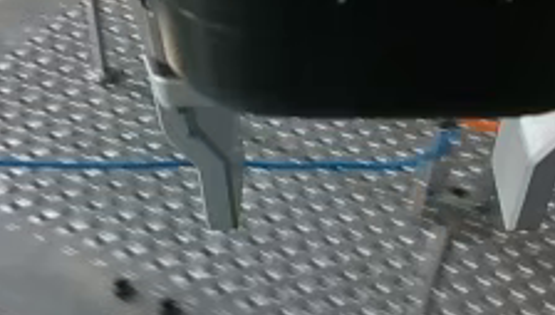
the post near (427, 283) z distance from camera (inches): 16.9
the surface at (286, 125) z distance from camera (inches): 20.7
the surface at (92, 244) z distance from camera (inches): 17.5
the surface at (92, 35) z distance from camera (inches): 21.0
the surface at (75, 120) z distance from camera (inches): 20.6
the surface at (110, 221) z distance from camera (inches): 18.0
